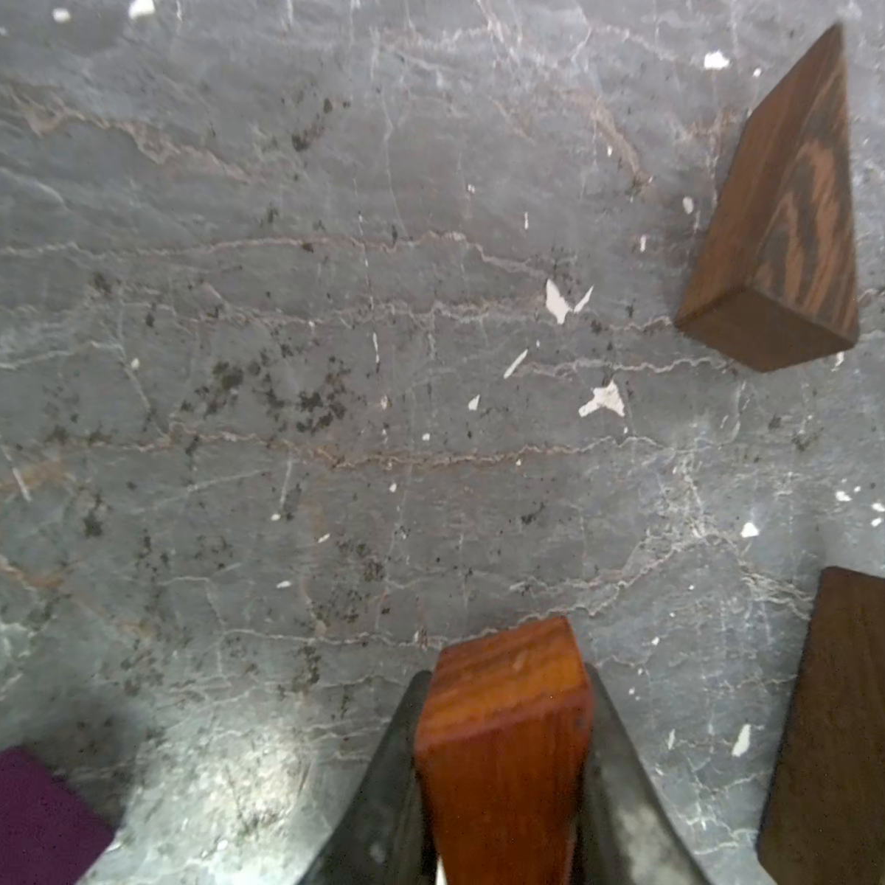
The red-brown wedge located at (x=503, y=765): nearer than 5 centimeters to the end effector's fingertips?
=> Yes.
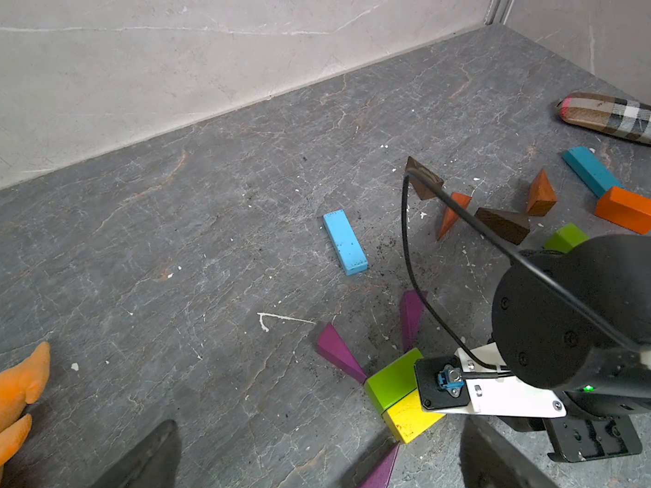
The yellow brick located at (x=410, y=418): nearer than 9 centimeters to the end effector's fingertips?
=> No.
